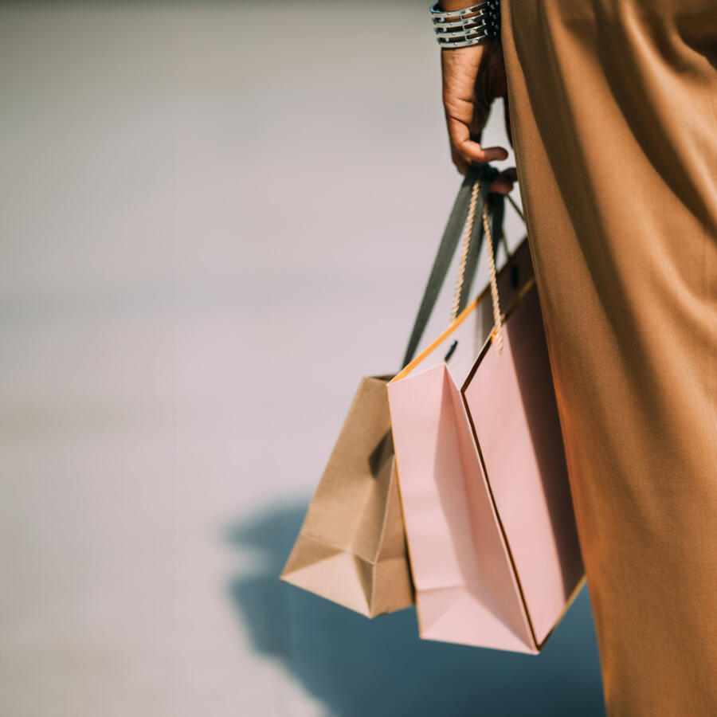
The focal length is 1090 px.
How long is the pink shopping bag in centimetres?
36.5 cm
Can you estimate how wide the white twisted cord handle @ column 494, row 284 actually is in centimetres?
0.6 cm
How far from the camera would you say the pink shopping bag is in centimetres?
91.9 cm
